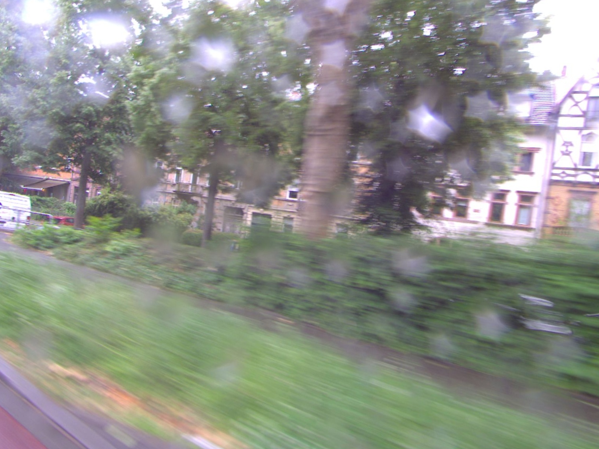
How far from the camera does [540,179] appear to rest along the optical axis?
26.0 m

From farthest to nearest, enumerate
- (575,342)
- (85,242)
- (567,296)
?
(85,242) > (575,342) > (567,296)

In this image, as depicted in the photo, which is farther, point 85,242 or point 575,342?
point 85,242

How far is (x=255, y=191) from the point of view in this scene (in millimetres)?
24650

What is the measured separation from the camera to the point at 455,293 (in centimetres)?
525

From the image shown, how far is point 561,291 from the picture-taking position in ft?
15.1

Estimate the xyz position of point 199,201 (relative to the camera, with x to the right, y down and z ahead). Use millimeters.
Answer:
(-9830, -2189, 38412)

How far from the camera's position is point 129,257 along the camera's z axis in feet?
30.5

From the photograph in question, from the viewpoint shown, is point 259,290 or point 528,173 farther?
point 528,173

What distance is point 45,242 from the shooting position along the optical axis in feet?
34.9

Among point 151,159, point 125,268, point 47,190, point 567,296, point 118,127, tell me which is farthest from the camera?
point 47,190

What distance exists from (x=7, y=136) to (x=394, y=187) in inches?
1008

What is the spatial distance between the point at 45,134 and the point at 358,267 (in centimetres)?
2366

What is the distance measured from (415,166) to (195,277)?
38.7 feet

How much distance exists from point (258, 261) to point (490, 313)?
3872mm

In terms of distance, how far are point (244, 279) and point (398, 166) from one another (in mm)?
11429

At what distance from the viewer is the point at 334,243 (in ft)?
20.1

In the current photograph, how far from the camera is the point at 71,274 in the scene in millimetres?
5654

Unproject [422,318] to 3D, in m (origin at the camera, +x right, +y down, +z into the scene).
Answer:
(1.75, 1.29, 5.44)

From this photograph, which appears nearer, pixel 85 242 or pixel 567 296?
pixel 567 296

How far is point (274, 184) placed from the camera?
2106 cm

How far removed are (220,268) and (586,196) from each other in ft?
85.1

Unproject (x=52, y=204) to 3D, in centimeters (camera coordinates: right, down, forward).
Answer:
(-2712, -211, 4321)
